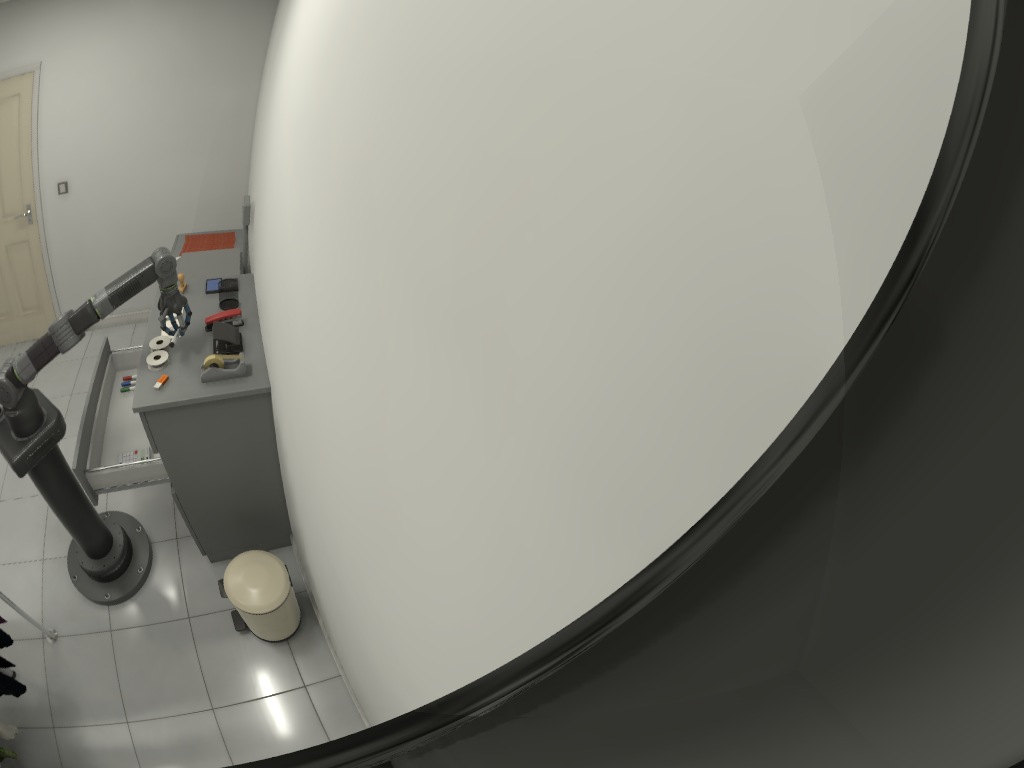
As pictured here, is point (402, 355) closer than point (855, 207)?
No

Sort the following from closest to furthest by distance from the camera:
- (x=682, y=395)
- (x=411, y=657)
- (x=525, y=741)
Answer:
1. (x=682, y=395)
2. (x=525, y=741)
3. (x=411, y=657)

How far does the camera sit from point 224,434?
3.687 ft

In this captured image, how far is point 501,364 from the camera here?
139 mm

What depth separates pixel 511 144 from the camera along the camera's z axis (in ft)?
0.39

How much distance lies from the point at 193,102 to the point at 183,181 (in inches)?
21.78

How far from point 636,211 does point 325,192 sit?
12.95 inches

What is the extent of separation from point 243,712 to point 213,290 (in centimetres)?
164.4

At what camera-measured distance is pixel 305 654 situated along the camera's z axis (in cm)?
129.8

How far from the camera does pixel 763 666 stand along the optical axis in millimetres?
71

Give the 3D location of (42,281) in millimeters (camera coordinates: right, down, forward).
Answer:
(-3408, -744, 1627)

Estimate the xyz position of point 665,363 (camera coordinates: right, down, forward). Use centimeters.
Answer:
(3.4, -0.4, 8.9)

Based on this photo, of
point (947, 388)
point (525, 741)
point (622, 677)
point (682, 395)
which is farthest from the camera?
point (525, 741)

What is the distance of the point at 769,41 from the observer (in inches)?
2.05

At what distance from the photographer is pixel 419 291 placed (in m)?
0.18

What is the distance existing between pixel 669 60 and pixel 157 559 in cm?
220.6

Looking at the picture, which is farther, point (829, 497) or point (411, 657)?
point (411, 657)

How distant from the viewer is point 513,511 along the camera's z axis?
145 mm

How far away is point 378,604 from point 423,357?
30.9 cm

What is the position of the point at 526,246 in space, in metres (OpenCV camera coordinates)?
(0.004, -0.041, 0.120)

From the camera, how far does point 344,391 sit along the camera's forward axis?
1.052 feet

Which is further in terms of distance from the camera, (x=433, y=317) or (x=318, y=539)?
(x=318, y=539)

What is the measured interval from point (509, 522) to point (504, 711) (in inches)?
5.25
